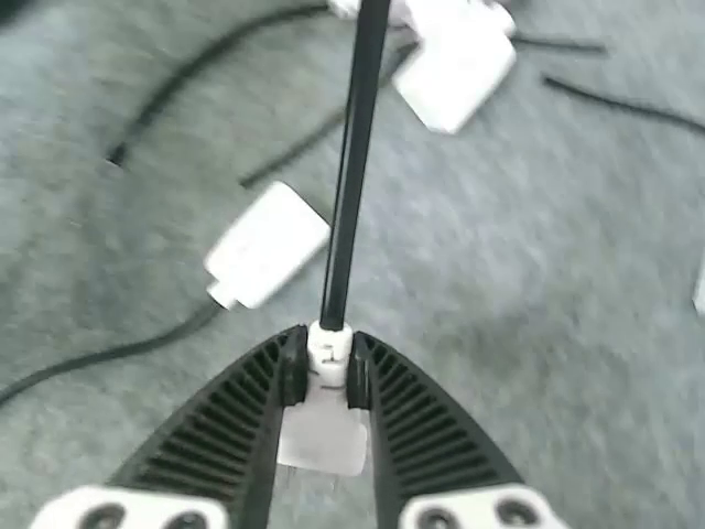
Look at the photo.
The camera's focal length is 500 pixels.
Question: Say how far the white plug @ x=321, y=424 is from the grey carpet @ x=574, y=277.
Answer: The distance is about 16.4 centimetres.

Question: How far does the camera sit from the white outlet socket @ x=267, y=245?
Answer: It's roughly 22.2 centimetres from the lens.

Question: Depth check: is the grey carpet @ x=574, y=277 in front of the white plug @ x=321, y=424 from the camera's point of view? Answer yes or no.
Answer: no

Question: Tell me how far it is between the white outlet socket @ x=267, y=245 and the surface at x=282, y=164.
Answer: My estimate is 3.9 centimetres.

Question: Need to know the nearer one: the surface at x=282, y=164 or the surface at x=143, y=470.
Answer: Going with the surface at x=143, y=470.

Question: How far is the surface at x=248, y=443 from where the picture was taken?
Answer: The depth is 9.1 centimetres.

